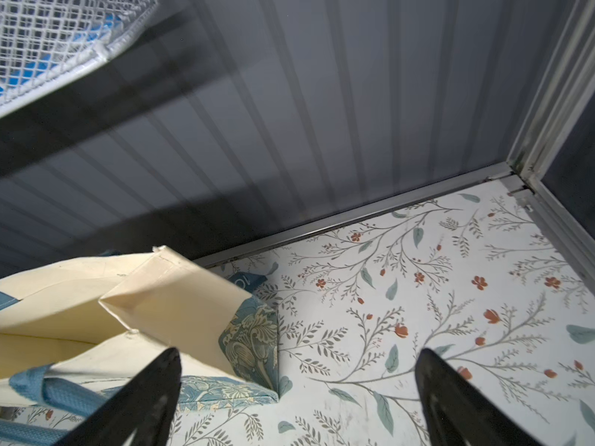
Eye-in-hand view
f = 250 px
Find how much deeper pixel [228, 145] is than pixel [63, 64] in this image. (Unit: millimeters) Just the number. 210
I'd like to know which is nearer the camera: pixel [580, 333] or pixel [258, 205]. pixel [580, 333]
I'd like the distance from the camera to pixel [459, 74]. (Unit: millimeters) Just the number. 311
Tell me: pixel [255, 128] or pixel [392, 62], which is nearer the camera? pixel [392, 62]
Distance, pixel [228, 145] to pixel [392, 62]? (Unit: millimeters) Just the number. 233
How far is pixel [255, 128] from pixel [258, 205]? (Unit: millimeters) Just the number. 145
